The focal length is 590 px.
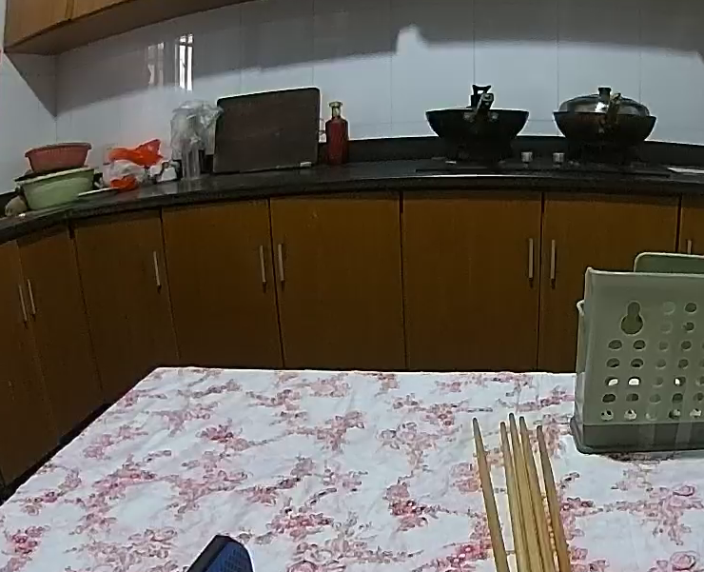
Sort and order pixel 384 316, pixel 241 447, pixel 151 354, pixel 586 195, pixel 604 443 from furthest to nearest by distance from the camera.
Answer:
pixel 151 354 → pixel 384 316 → pixel 586 195 → pixel 241 447 → pixel 604 443

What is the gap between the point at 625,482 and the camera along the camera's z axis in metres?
0.361

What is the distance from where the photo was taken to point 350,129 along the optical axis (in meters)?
2.141

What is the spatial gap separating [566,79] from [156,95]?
1.626 metres

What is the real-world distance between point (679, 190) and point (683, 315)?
4.067ft

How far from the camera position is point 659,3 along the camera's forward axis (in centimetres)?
176.1

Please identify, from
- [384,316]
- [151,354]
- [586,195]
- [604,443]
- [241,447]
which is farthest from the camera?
[151,354]

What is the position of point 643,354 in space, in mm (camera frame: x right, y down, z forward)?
(206, 46, 380)

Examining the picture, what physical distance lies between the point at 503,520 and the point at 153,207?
5.412 ft

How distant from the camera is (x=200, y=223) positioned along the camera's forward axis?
1.742 meters

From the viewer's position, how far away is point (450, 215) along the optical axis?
5.127 feet

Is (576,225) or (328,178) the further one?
(328,178)

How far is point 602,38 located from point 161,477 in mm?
2034

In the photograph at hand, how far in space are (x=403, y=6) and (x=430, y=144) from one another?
542mm

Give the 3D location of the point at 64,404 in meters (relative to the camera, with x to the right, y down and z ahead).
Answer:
(-1.002, 0.355, 1.808)

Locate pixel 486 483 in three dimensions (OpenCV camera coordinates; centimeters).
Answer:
(9.0, 13.6, 38.1)

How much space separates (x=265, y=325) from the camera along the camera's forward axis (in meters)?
1.772

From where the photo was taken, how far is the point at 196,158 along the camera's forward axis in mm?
2209

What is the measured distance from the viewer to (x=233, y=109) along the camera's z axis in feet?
7.147

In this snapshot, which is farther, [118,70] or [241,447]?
[118,70]

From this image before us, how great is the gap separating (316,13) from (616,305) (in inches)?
80.36

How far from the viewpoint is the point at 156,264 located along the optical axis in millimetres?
1812
